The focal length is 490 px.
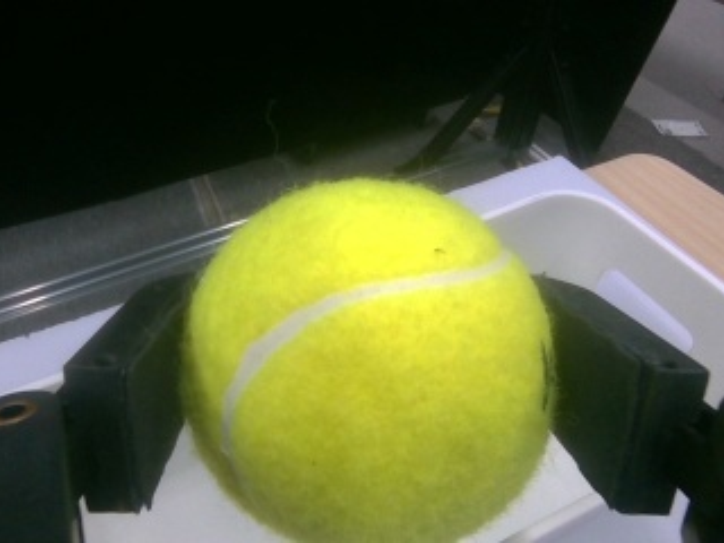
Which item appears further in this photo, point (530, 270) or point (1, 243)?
point (1, 243)

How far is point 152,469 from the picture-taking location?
7.1 cm

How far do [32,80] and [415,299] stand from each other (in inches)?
40.96

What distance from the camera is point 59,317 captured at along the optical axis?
1048mm

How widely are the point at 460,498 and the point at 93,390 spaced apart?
0.180 ft

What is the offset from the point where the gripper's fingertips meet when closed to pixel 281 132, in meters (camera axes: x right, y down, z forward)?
(-0.198, -0.351, 1.093)

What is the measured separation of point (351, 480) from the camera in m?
0.071

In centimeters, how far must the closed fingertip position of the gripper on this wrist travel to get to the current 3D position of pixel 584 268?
13.9

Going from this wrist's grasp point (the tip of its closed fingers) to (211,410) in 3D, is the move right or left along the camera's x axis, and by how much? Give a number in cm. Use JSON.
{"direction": "left", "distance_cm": 2.2}

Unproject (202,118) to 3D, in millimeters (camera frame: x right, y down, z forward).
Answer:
(-356, -341, 1066)

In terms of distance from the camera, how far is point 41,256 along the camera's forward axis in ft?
3.842

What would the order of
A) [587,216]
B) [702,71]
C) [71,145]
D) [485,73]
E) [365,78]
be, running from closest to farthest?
[587,216], [71,145], [365,78], [485,73], [702,71]

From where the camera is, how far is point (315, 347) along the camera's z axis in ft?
0.225

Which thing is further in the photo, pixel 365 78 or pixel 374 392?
pixel 365 78

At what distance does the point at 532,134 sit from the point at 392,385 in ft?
4.998

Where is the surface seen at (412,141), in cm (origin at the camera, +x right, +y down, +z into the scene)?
(15.5, -40.7, 155.9)

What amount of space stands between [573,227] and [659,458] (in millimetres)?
149

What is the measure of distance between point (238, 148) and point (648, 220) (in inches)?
38.90

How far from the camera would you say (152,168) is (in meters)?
1.105

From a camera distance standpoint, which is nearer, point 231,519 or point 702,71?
point 231,519

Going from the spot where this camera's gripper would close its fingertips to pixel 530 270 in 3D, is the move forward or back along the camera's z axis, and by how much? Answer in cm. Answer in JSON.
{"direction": "forward", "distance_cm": 11.0}

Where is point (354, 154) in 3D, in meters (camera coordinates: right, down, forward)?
(-0.027, -0.355, 1.505)

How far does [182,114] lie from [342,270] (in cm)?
109.0

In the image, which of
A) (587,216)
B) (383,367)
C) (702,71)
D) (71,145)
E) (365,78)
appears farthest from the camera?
(702,71)

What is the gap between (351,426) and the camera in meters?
0.069

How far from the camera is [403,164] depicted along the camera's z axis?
1489 mm

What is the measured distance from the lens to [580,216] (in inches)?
8.06
